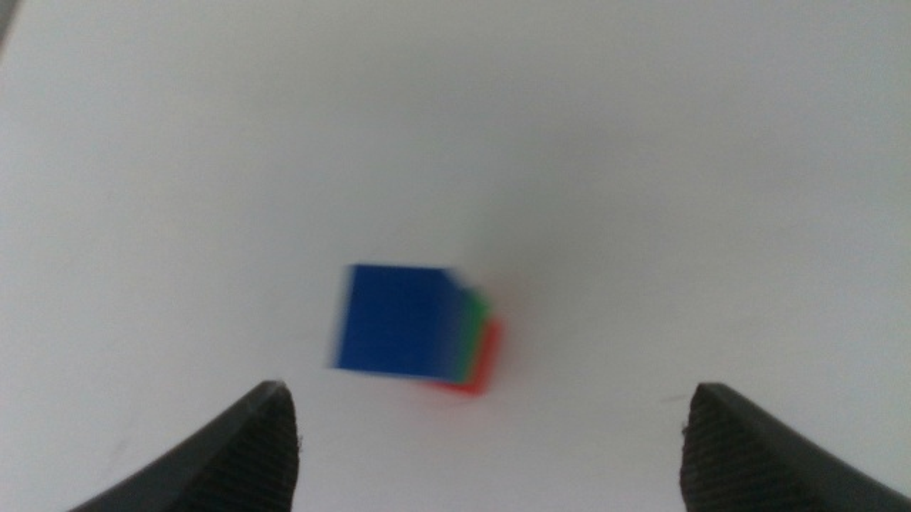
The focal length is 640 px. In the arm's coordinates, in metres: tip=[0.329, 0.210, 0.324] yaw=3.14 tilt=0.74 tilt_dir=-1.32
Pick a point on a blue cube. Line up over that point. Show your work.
Blue cube: at (396, 326)
Spot straight below the gripper: (575, 481)
Offset right in the image ≈ -0.071 m
Offset up in the image ≈ 0.065 m
Image right, in the arm's axes = (cos(yaw), sin(yaw)) = (cos(3.14), sin(3.14)) = (-1.000, 0.002)
Image up, in the arm's axes = (-sin(yaw), cos(yaw)) = (-0.002, -1.000)
Move = offset right × image right + offset up × image up = -0.071 × (-1.000, 0.002) + 0.065 × (-0.002, -1.000) = (0.071, -0.065) m
Target = tip + move = (0.329, 0.210) + (0.071, -0.065) = (0.400, 0.145) m
Length of the move = √(0.071² + (-0.065)²) = 0.096 m
Lined up before moving (within 0.02 m)? 0.096 ≥ 0.02, so no
